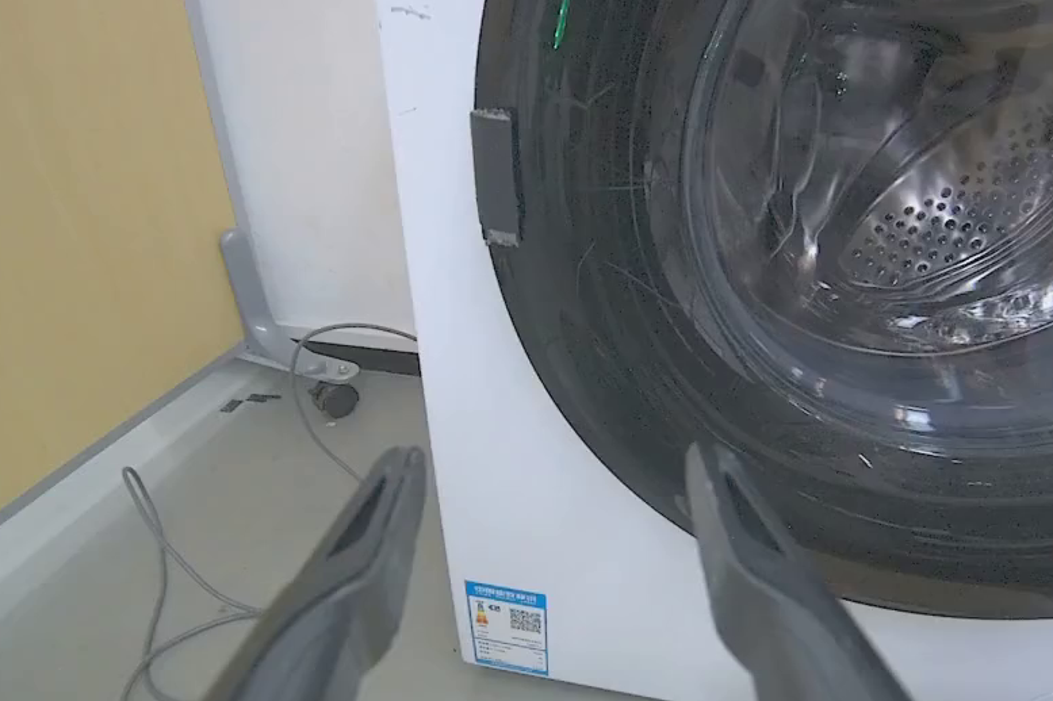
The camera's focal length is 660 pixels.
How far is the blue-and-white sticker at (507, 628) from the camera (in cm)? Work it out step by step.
True size ≈ 6.8 cm
Endpoints: (470, 628), (546, 628)
Size in pixels = 546 - 470 = 76 px
Distance from the camera = focal length · true size / size in pixels = 660 · 6.8 / 76 = 59.1 cm
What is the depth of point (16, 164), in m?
0.679
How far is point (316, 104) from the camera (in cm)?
89.7
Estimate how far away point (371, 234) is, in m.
0.989
